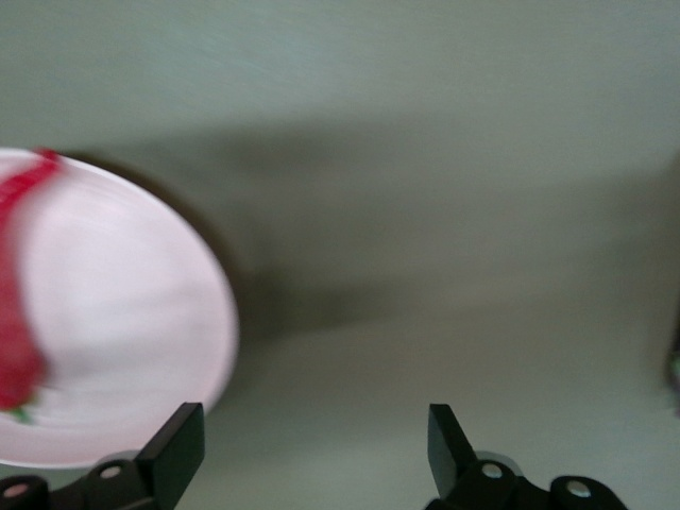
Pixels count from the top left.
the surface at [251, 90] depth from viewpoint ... 229 mm.
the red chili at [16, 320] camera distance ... 237 mm.
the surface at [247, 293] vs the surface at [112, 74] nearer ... The surface at [112, 74].
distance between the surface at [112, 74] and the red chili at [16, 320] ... 151 mm.
